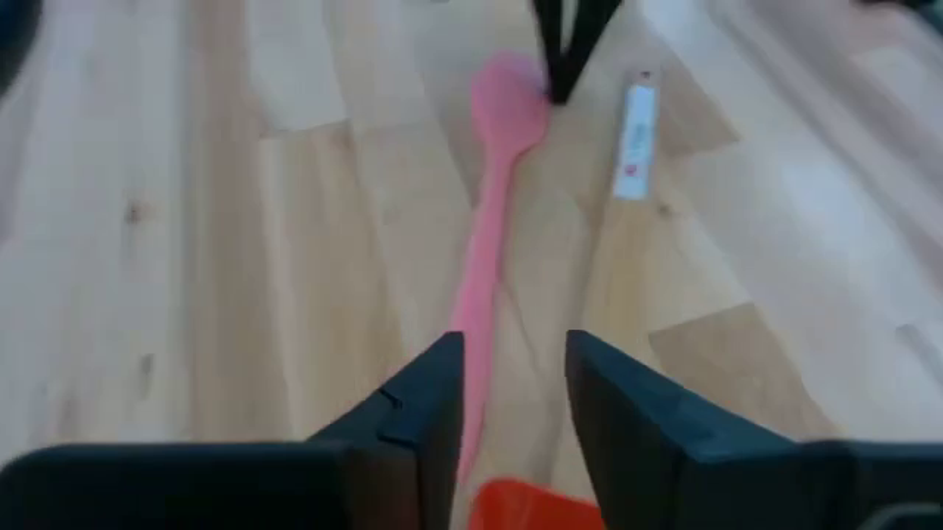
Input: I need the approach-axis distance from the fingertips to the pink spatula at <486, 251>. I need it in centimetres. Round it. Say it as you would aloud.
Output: nine centimetres
